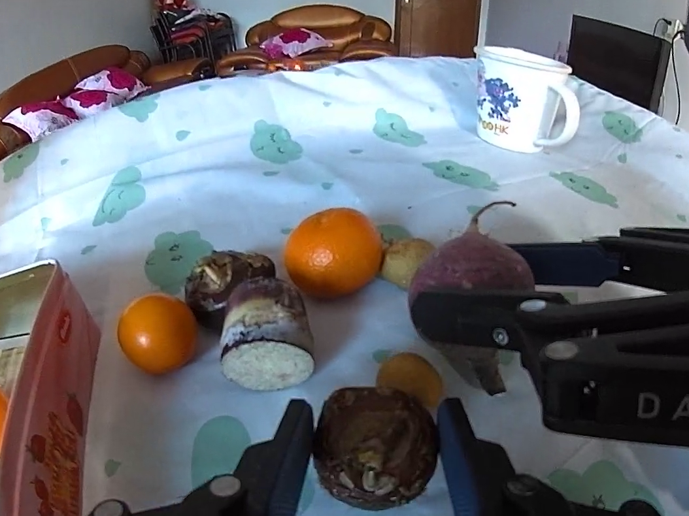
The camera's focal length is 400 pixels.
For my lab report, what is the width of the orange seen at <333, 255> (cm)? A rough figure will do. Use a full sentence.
For the orange seen at <333, 255>, the width is 5cm.
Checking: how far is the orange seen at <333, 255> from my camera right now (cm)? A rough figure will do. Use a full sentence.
The orange seen at <333, 255> appears at a camera distance of 18cm.
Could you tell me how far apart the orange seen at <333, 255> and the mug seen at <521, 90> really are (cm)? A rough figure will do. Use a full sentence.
In the real scene, the orange seen at <333, 255> and the mug seen at <521, 90> are separated by 27cm, point to point.
